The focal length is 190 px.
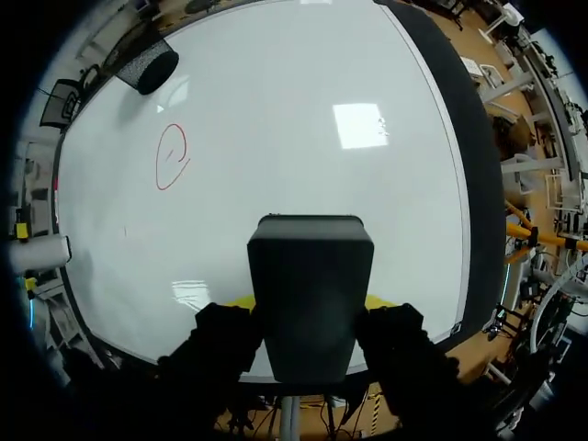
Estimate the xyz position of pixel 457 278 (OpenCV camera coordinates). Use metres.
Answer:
(0.199, 0.076, 0.188)

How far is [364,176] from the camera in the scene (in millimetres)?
177

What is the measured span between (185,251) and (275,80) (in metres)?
0.211

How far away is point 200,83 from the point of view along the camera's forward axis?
0.544 feet

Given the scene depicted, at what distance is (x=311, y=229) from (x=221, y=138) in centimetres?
15.7

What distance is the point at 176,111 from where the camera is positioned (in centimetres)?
16.8

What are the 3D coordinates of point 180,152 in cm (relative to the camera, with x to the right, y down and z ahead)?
(-13.9, -7.5, 17.3)

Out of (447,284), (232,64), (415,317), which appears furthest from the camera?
(447,284)

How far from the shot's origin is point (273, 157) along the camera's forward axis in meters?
0.175

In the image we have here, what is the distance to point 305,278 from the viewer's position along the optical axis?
0.074 meters

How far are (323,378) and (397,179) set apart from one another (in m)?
0.185

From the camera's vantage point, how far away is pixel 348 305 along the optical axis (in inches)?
3.11

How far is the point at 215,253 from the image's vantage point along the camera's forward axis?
182 mm

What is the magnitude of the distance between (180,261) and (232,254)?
2.73 inches

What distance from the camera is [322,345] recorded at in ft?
0.281

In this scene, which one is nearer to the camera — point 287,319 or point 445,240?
point 287,319

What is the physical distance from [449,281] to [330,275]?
216mm

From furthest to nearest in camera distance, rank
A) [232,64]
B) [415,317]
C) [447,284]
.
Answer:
[447,284], [232,64], [415,317]

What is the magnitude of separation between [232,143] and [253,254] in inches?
5.71

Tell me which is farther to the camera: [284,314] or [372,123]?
[372,123]

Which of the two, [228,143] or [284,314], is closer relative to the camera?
[284,314]

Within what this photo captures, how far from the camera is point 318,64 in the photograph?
0.547 feet

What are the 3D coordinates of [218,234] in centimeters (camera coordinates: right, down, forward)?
(-8.8, 1.4, 18.0)
